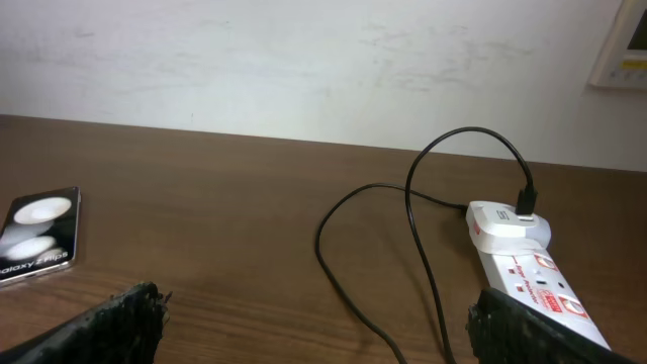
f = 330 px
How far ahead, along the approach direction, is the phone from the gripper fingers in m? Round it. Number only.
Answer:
0.25
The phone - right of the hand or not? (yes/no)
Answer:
no
